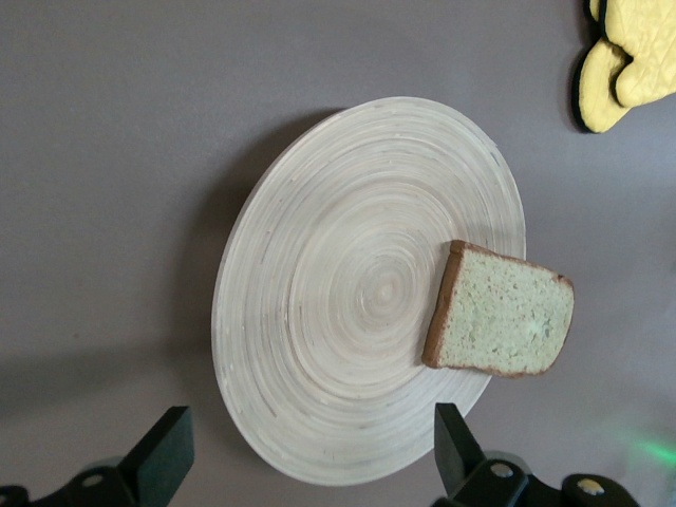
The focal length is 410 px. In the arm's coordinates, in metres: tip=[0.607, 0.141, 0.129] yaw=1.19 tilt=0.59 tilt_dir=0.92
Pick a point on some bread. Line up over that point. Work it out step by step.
Bread: at (501, 319)
Going straight down, the gripper lands at: (233, 329)
Gap right in the image ≈ 0.244 m
Gap up in the image ≈ -0.047 m, after correcting for the viewing angle (in raw pixels, the point is above the landing spot)
Image right, in the arm's axes = (cos(yaw), sin(yaw)) = (cos(1.19), sin(1.19)) = (0.372, 0.928)
Image up, in the arm's axes = (-sin(yaw), cos(yaw)) = (-0.928, 0.372)
Move = gap right × image right + gap up × image up = 0.244 × (0.372, 0.928) + (-0.047) × (-0.928, 0.372) = (0.134, 0.209) m
Target = tip + move = (0.607, 0.141) + (0.134, 0.209) = (0.741, 0.350) m
Length of the move = √(0.134² + 0.209²) = 0.248 m
Already lined up (within 0.02 m)? 0.248 ≥ 0.02, so no
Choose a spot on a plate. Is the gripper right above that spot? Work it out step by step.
Plate: at (334, 261)
Going straight down, the gripper lands at: (233, 329)
Gap right in the image ≈ 0.087 m
Gap up in the image ≈ 0.024 m
Image right, in the arm's axes = (cos(yaw), sin(yaw)) = (cos(1.19), sin(1.19)) = (0.372, 0.928)
Image up, in the arm's axes = (-sin(yaw), cos(yaw)) = (-0.928, 0.372)
Move = gap right × image right + gap up × image up = 0.087 × (0.372, 0.928) + 0.024 × (-0.928, 0.372) = (0.010, 0.090) m
Target = tip + move = (0.607, 0.141) + (0.010, 0.090) = (0.617, 0.231) m
Length of the move = √(0.010² + 0.090²) = 0.091 m
Lined up (within 0.02 m)? 0.091 ≥ 0.02, so no
